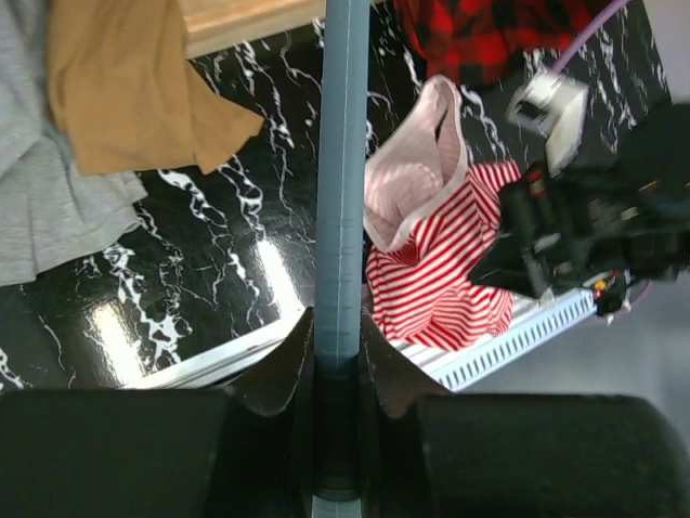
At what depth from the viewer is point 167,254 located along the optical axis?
42.5 centimetres

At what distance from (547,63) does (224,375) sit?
610 millimetres

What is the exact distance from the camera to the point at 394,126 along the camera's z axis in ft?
1.704

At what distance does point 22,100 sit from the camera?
1.079ft

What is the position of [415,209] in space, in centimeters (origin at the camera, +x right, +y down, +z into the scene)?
(7.7, -5.4, 46.3)

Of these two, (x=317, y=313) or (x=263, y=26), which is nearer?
(x=317, y=313)

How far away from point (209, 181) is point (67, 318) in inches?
7.38

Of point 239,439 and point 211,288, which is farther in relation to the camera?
point 211,288

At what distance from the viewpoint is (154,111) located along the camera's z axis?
366 mm

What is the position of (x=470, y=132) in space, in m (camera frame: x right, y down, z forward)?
(0.166, -0.167, 0.558)

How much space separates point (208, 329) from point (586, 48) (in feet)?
2.217

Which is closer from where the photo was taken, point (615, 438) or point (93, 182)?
point (615, 438)

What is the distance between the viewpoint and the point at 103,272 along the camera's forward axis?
0.404 meters

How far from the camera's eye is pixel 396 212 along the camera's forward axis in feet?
1.566

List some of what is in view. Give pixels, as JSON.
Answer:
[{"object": "blue hanger", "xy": [342, 162]}]

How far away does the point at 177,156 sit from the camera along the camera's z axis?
40.0 centimetres

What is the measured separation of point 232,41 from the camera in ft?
1.472

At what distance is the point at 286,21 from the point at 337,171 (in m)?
0.442
